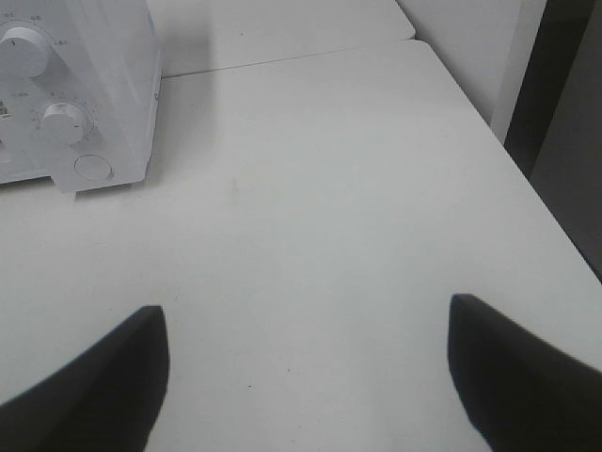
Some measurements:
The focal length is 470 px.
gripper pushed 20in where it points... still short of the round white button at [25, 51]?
No.
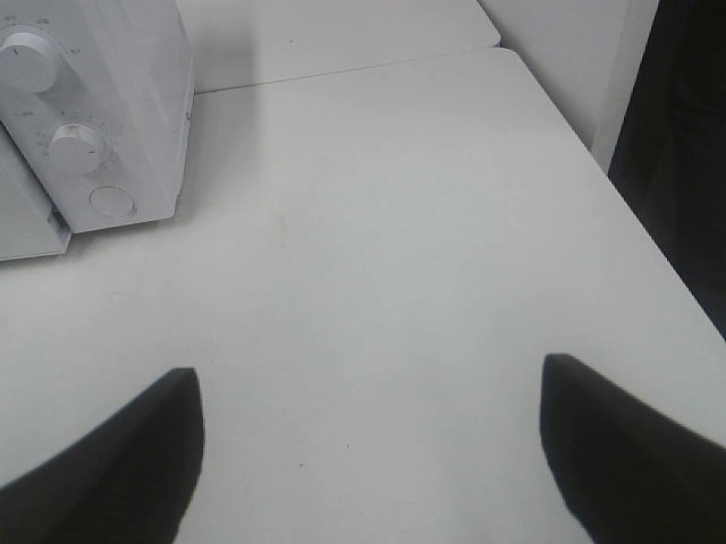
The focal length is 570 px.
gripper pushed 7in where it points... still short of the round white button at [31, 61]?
Yes.
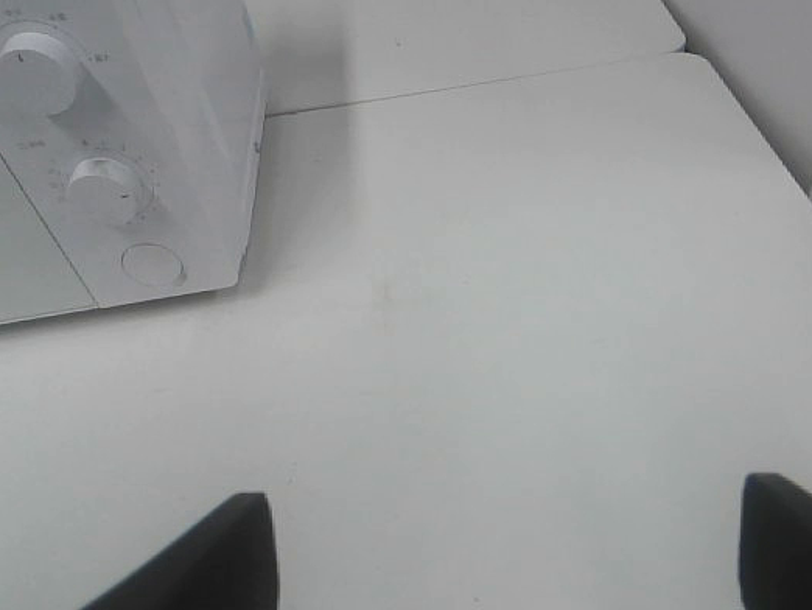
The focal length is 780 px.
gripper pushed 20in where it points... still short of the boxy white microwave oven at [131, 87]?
No.
